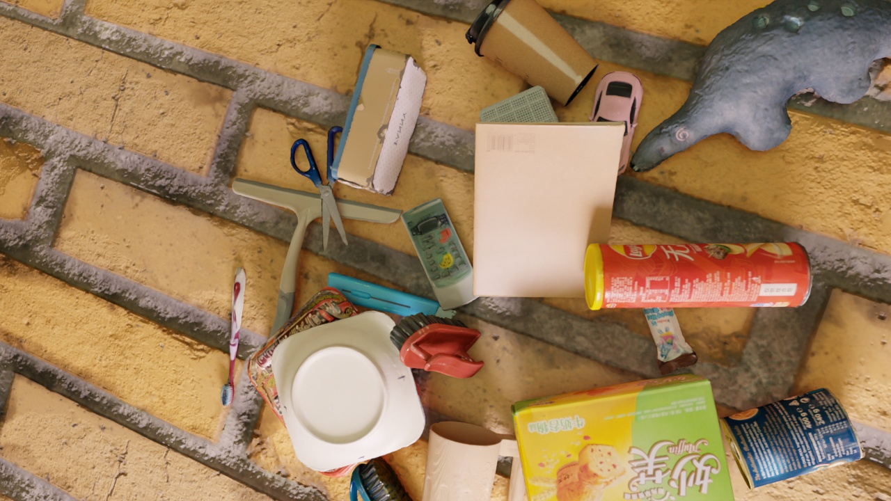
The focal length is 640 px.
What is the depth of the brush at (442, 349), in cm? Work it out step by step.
Edge pixels: (392, 343), (482, 361)
Actual size across the view ≈ 10.3 cm
Size in pixels = √((482 - 392)² + (361 - 343)²) = 92 px
Depth = focal length × actual size / size in pixels = 640 × 10.3 / 92 = 71.7 cm
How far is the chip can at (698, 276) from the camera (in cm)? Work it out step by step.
Edge pixels: (584, 276), (810, 275)
Actual size across the view ≈ 23.8 cm
Size in pixels = √((810 - 584)² + (276 - 275)²) = 226 px
Depth = focal length × actual size / size in pixels = 640 × 23.8 / 226 = 67.4 cm
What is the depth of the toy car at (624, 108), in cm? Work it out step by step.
Edge pixels: (638, 78), (618, 173)
Actual size across the view ≈ 11.3 cm
Size in pixels = √((638 - 618)² + (173 - 78)²) = 97 px
Depth = focal length × actual size / size in pixels = 640 × 11.3 / 97 = 74.6 cm
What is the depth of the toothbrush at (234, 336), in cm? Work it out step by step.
Edge pixels: (241, 267), (226, 406)
Actual size across the view ≈ 18.7 cm
Size in pixels = √((241 - 226)² + (406 - 267)²) = 140 px
Depth = focal length × actual size / size in pixels = 640 × 18.7 / 140 = 85.5 cm
